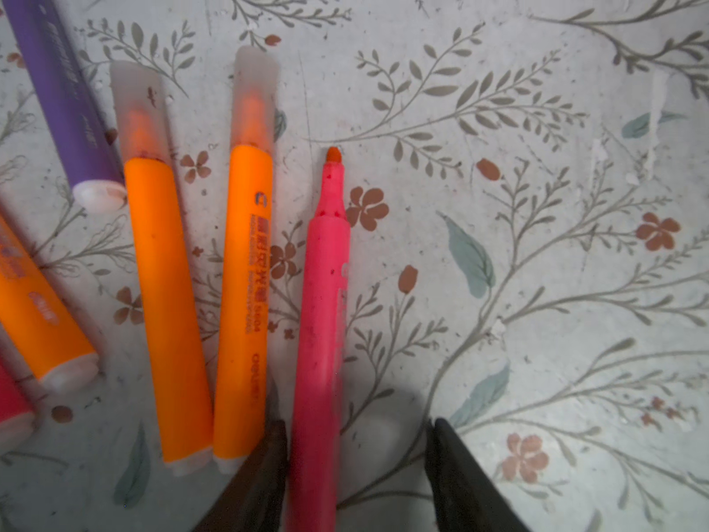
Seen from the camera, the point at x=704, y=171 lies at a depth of 4.2 in.
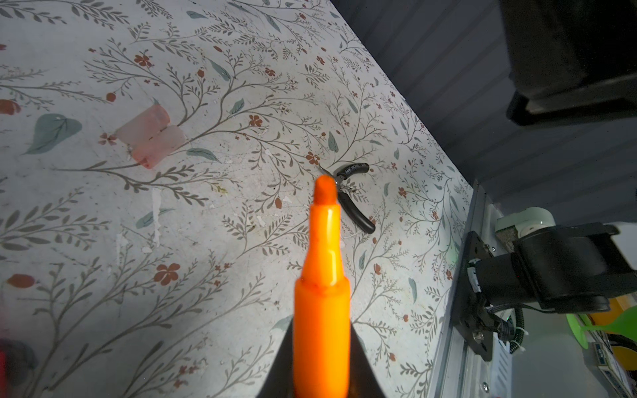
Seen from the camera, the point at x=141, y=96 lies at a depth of 7.4 in.
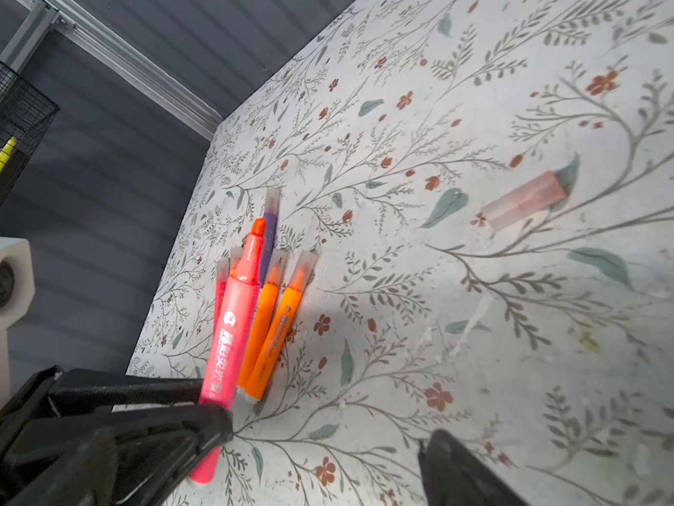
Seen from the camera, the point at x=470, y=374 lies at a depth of 7.7 in.
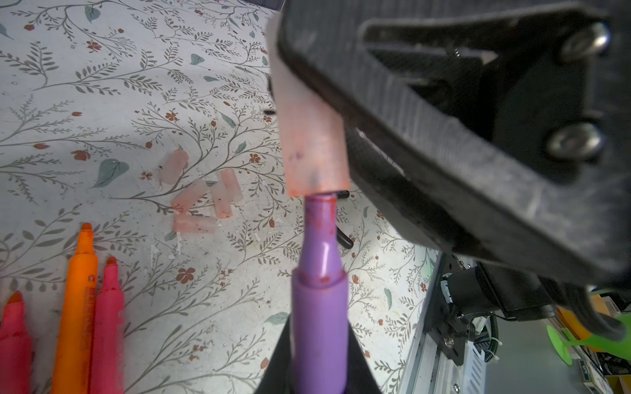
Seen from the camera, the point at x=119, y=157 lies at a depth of 8.3 in.
